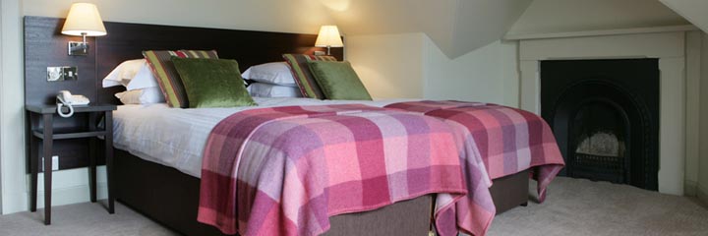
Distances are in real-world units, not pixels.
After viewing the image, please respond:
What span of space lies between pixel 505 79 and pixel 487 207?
2516 mm

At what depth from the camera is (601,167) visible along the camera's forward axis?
14.0ft

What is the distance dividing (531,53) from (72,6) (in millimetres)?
3319

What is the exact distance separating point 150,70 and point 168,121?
0.79 m

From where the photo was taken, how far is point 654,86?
392 centimetres

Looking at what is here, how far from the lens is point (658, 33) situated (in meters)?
3.82

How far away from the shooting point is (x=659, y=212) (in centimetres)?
329

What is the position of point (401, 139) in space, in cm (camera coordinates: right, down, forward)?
(19, 9, 228)

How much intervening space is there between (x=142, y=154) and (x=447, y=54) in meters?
2.64

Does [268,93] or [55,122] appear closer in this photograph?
[55,122]

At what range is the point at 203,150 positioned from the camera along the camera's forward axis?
238 cm

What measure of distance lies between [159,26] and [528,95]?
2891 millimetres

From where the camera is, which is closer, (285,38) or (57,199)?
(57,199)

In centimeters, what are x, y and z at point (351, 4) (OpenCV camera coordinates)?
(-2, -94, 471)

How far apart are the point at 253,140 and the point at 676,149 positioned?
3090 mm

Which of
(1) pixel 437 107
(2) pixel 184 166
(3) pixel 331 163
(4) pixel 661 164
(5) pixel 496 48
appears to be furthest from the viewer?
(5) pixel 496 48

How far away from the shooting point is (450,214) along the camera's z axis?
2543mm

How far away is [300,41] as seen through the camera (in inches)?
185

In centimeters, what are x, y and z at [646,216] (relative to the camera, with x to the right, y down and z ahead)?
(165, 56, 320)

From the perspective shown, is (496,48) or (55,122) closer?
(55,122)

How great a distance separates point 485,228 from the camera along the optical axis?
2541 mm

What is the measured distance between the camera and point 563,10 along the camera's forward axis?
4418 millimetres

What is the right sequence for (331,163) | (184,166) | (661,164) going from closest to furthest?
(331,163) → (184,166) → (661,164)
